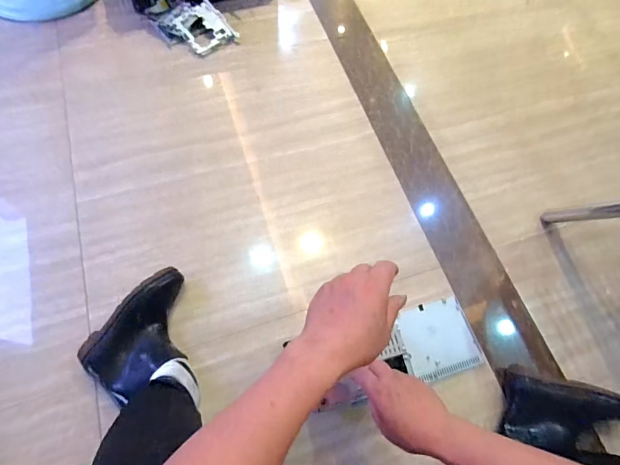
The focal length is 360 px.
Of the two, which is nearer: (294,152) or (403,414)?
(403,414)

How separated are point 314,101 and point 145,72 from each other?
0.521m

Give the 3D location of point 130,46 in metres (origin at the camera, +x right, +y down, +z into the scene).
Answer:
(-0.568, -0.589, 1.146)

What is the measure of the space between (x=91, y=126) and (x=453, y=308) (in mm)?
1070

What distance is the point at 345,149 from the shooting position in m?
1.009

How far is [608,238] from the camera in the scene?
3.055 ft

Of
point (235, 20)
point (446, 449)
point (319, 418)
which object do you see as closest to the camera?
point (446, 449)

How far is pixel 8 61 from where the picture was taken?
1.109 metres

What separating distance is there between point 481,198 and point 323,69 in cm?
61.8

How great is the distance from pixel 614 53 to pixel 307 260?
3.993ft

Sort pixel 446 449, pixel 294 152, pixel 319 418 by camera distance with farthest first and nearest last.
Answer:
pixel 294 152, pixel 319 418, pixel 446 449

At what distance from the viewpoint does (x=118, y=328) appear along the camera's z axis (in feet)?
2.291

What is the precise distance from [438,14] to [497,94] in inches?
17.24

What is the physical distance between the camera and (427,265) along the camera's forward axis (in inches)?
34.84

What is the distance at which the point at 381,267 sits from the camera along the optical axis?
381 millimetres

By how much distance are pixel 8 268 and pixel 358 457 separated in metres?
0.873

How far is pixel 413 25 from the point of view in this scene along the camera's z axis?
1.318m

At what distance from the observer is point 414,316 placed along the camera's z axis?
2.781 feet

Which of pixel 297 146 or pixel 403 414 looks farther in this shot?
pixel 297 146

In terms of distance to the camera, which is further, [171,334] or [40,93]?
[40,93]

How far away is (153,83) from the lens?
1.086 metres

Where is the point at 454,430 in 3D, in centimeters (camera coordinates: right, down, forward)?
(16.3, 22.3, 41.0)

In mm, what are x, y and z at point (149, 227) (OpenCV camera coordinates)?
(-393, -12, 887)
